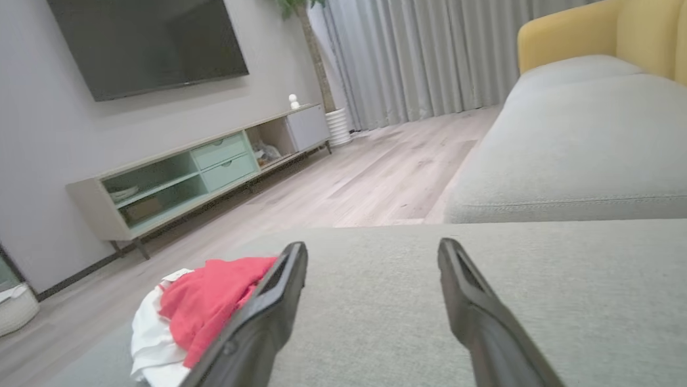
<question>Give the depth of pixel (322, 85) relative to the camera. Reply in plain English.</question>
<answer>In this image, the depth of pixel (322, 85) is roughly 3.352 metres.</answer>
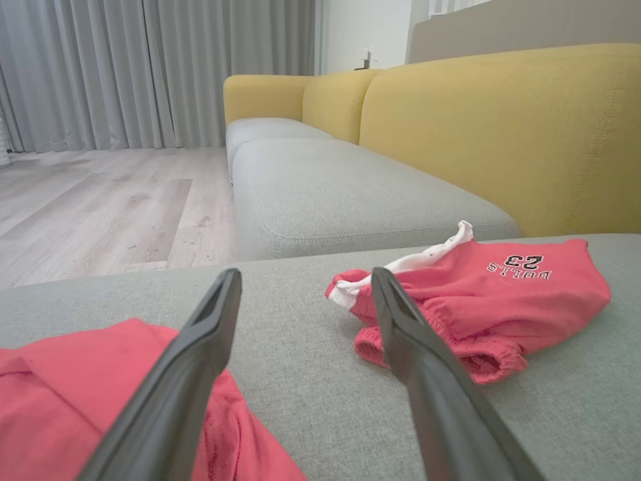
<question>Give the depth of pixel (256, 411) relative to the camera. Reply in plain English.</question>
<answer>In this image, the depth of pixel (256, 411) is roughly 0.194 metres.</answer>
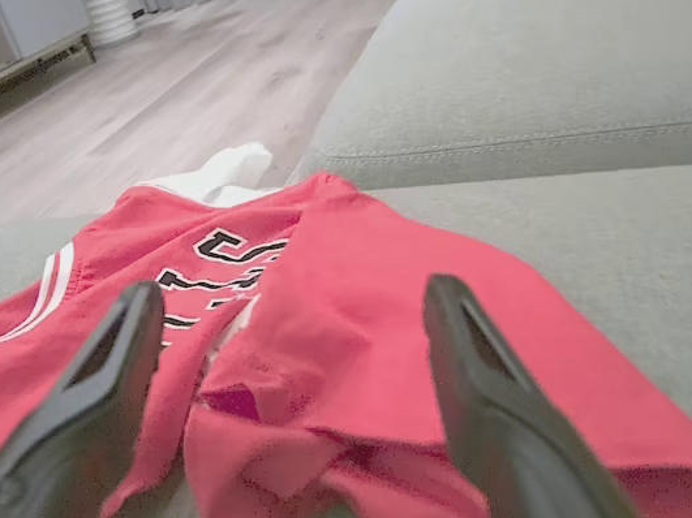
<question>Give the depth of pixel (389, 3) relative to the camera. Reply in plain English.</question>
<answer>In this image, the depth of pixel (389, 3) is roughly 2.525 metres.</answer>
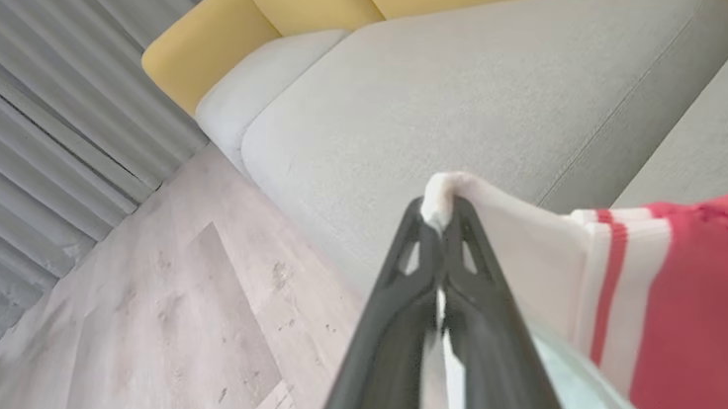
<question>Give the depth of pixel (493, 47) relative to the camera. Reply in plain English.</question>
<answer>In this image, the depth of pixel (493, 47) is roughly 0.684 metres.</answer>
